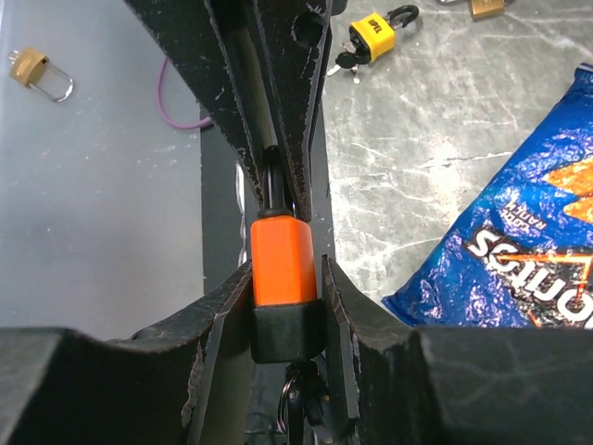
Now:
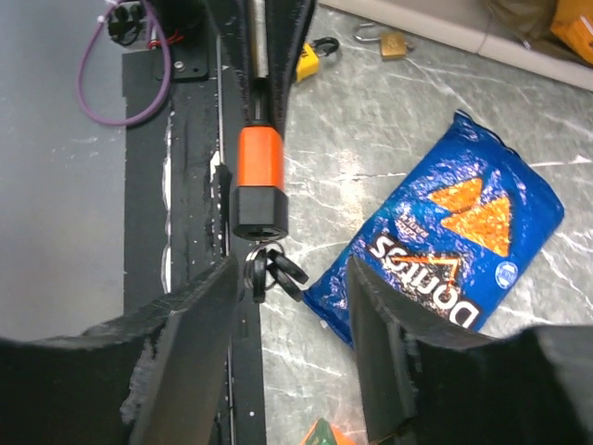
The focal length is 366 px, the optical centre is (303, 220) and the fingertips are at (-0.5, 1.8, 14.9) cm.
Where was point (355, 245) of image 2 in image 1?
[449, 242]
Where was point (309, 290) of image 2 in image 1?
[395, 296]
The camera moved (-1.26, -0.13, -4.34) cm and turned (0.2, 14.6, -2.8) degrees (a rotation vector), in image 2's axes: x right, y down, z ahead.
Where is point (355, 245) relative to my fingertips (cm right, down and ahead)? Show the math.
In image 1: (449, 242)
Lens distortion: small
With the camera's turn undone = (449, 242) rotated by (-0.2, -14.6, 2.8) degrees = (348, 246)
Disparity in x = 348 - 355 = -7 px, too small to triangulate
Depth ≈ 40.6 cm
Right of the camera = (x - centre x) * depth / focal length = (355 - 303) * 40.6 / 366 = 5.8 cm
Down from the camera = (y - centre y) * depth / focal length = (245 - 220) * 40.6 / 366 = 2.8 cm
From the fingertips = (right, down, depth) - fingertips = (5.8, 2.8, 40.6) - (-0.5, 1.8, 14.9) = (6.3, 1.0, 25.7) cm
If I closed now, would that point be between the fingertips? no
